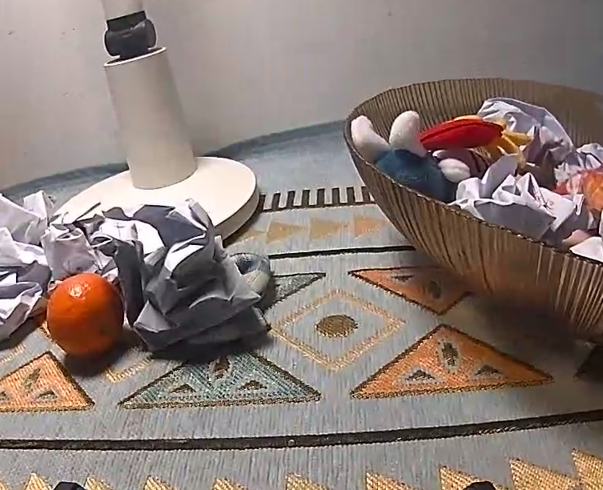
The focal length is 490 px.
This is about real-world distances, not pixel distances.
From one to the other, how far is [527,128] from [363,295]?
0.155 meters

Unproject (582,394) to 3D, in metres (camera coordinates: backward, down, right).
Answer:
(-0.176, 0.056, 0.119)

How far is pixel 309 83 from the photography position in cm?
39.8

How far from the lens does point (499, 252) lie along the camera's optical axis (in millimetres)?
153

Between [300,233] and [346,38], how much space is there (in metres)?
0.183

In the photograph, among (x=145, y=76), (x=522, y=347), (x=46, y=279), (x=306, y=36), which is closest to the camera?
(x=522, y=347)

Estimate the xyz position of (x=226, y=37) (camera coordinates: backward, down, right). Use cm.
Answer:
(-37.8, -17.3, -5.8)

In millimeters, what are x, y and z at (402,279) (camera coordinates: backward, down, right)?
(-255, 17, 53)

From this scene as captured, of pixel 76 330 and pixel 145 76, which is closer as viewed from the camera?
pixel 76 330

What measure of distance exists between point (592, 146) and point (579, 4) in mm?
170

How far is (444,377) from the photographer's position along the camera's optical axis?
0.632 feet

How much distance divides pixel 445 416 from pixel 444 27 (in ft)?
1.049

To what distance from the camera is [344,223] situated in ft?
1.021

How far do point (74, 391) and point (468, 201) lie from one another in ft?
0.622

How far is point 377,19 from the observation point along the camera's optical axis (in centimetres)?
36.9

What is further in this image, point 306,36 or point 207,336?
point 306,36

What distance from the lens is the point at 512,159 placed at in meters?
0.212

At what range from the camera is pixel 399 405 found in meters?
0.182

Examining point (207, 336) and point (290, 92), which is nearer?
point (207, 336)

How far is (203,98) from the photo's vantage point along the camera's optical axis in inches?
15.88

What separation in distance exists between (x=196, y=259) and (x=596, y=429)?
0.179 m

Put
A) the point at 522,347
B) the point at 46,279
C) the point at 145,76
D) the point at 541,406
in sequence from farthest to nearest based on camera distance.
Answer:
the point at 145,76 → the point at 46,279 → the point at 522,347 → the point at 541,406

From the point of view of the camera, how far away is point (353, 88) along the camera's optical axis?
39.9cm
